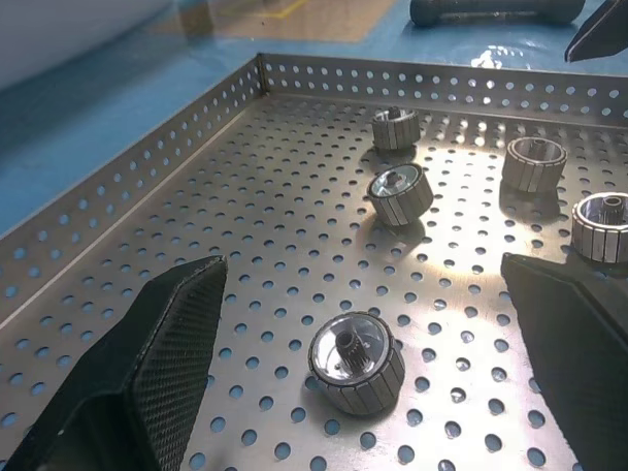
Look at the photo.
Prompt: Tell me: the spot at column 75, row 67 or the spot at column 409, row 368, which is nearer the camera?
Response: Comparing the spot at column 75, row 67 with the spot at column 409, row 368, the nearer to the camera is the spot at column 409, row 368.

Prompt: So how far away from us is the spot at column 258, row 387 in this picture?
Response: From the look of it, the spot at column 258, row 387 is 18.0 centimetres from the camera.

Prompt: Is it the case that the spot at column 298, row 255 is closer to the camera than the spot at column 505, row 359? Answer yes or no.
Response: no

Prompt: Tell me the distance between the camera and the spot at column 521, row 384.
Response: Seen from the camera, the spot at column 521, row 384 lies at a depth of 16.9 centimetres.

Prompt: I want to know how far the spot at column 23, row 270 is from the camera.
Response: The depth at the spot at column 23, row 270 is 21.2 centimetres.

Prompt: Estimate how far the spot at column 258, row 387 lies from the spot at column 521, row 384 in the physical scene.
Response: The straight-line distance between the spot at column 521, row 384 and the spot at column 258, row 387 is 11.3 centimetres.

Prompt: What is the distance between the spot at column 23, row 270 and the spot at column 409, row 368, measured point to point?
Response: Measured in 3D, the distance from the spot at column 23, row 270 to the spot at column 409, row 368 is 20.3 centimetres.

